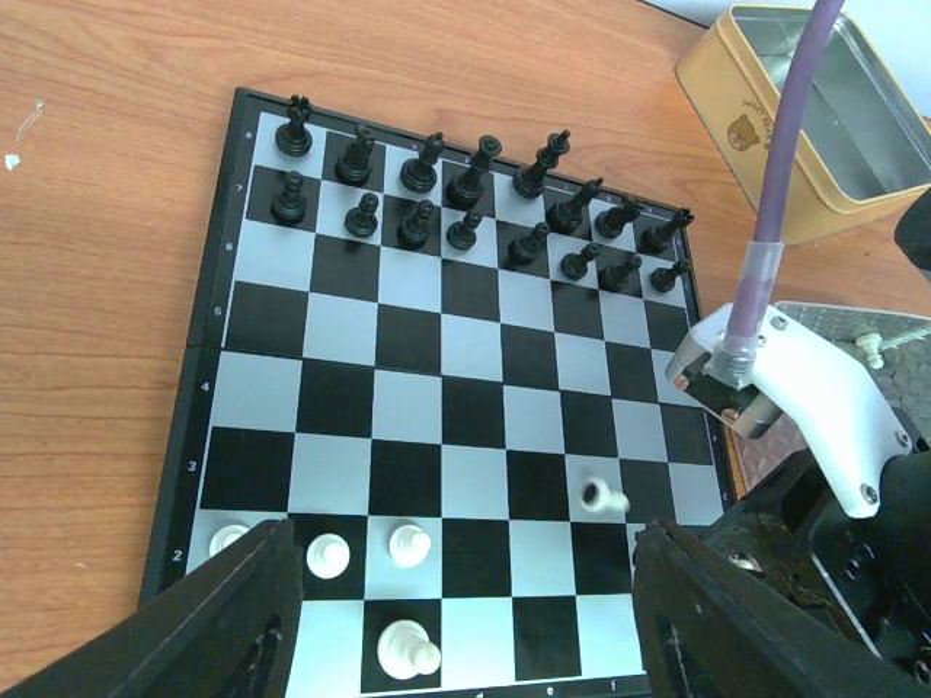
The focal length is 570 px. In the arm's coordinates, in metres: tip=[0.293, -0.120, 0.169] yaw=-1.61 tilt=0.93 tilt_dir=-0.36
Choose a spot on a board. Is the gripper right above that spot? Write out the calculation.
Board: pixel (373, 386)
Where the gripper would land: (323, 588)
Offset right in the image ≈ 0.014 m
Offset up in the image ≈ 0.083 m
Image right, in the arm's axes = (cos(yaw), sin(yaw)) = (cos(-1.61), sin(-1.61)) = (-0.039, -0.999)
Image up, in the arm's axes = (-sin(yaw), cos(yaw)) = (0.999, -0.039)
Move = offset right × image right + offset up × image up = 0.014 × (-0.039, -0.999) + 0.083 × (0.999, -0.039) = (0.082, -0.017) m
New position = tip + move = (0.293, -0.120) + (0.082, -0.017) = (0.375, -0.137) m
Distance to move = √(0.082² + (-0.017)²) = 0.084 m
Lined up (within 0.02 m)? 0.084 ≥ 0.02, so no
